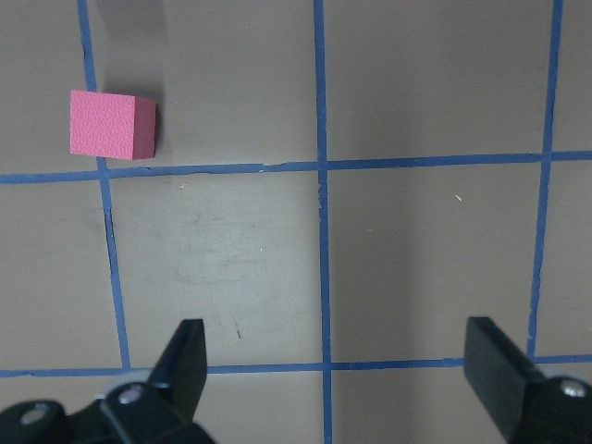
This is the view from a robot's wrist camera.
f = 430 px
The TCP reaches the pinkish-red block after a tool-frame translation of 7.7 in left, 2.9 in up and 10.2 in forward.
